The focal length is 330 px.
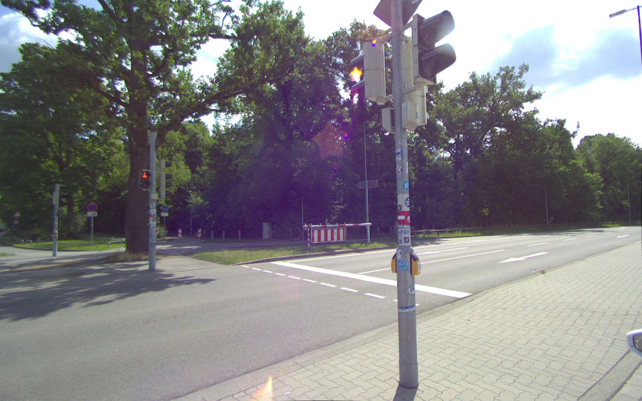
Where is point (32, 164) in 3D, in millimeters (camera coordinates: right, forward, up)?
(-30274, 34230, 3812)

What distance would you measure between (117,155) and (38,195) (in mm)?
16288

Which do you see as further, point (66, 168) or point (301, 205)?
point (66, 168)

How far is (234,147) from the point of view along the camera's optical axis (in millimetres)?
29498

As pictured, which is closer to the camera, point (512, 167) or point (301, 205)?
point (301, 205)

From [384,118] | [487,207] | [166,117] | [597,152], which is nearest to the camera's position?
[384,118]

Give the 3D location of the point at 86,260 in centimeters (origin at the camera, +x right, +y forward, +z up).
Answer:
(-869, 1207, -201)

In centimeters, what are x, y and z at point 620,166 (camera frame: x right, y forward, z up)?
(6530, 7227, 771)

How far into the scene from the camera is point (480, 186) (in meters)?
46.3

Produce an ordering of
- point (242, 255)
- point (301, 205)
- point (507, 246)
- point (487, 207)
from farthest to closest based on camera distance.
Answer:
point (487, 207), point (301, 205), point (507, 246), point (242, 255)

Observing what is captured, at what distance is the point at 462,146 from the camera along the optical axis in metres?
57.5

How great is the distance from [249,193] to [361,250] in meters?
16.2

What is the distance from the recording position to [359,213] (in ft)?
102

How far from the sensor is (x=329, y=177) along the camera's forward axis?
26817 mm

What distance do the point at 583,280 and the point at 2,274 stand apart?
14584mm

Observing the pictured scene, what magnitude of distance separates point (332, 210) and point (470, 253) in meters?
18.0

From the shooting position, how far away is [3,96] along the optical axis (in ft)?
109

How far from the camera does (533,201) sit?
6124 centimetres

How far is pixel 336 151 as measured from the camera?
2408 cm

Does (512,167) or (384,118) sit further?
(512,167)

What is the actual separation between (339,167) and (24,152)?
31.1 metres

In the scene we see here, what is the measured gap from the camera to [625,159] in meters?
67.7

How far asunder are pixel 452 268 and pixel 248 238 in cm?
1929
